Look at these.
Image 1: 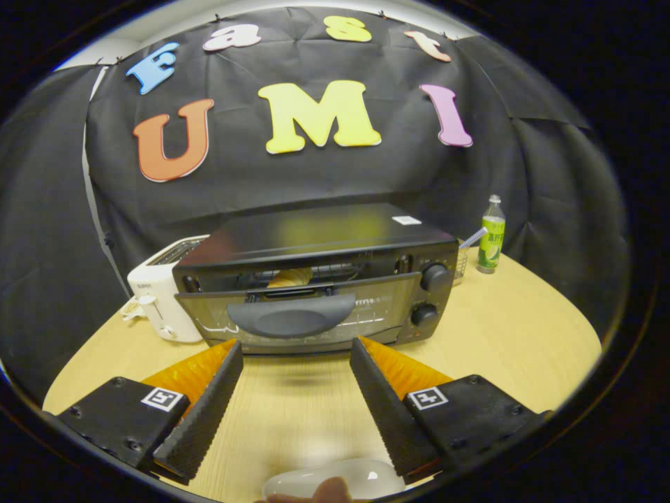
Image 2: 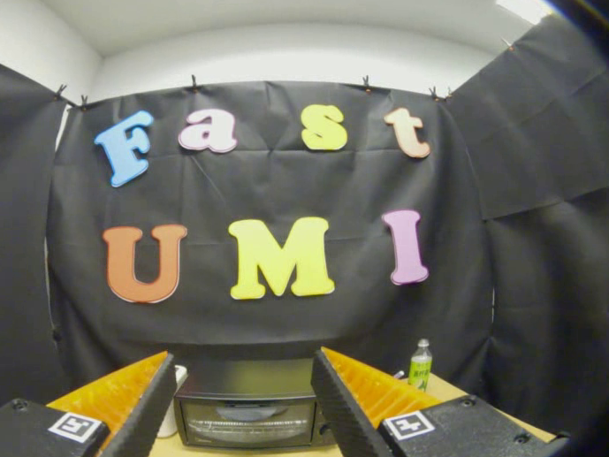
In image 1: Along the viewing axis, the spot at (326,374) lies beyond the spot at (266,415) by 7.5 cm.
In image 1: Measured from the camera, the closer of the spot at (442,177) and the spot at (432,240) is the spot at (432,240).
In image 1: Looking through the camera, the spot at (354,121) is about 56.8 cm away.
